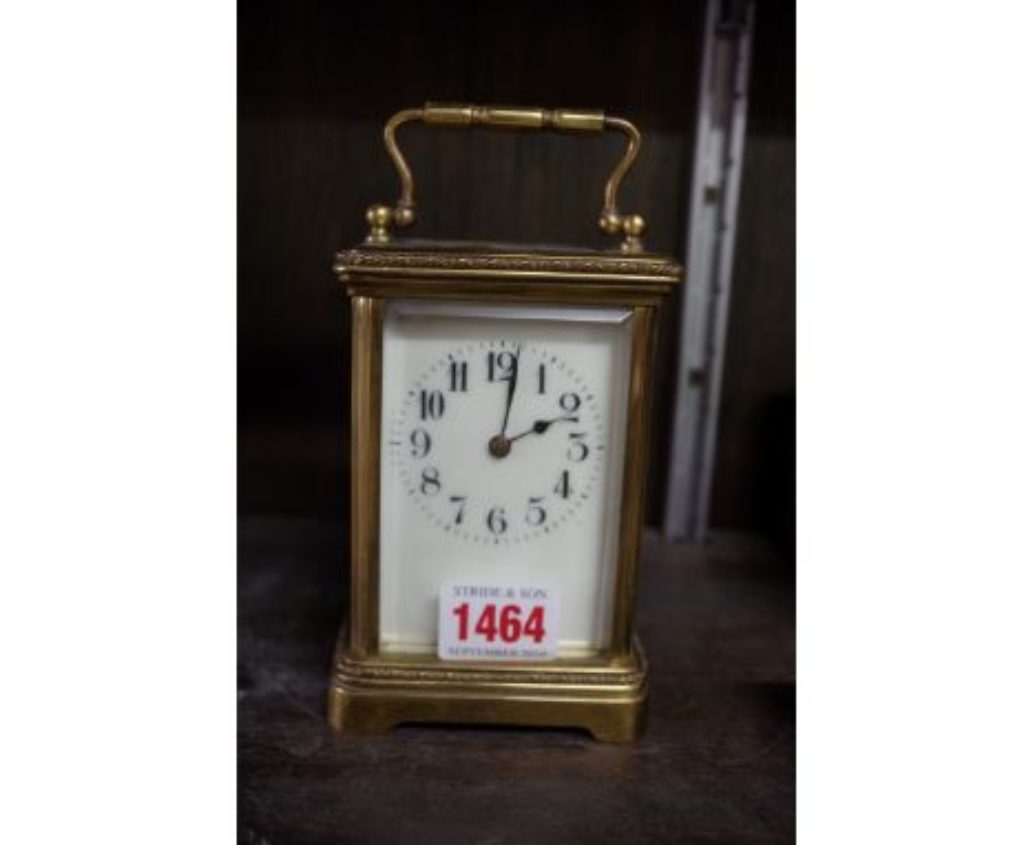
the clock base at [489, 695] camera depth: 15 inches
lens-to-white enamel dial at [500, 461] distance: 15 inches
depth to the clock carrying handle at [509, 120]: 14 inches
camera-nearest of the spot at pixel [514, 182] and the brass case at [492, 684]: The brass case at [492, 684]
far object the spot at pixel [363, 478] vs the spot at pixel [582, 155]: The spot at pixel [582, 155]
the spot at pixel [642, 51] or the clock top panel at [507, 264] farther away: The spot at pixel [642, 51]
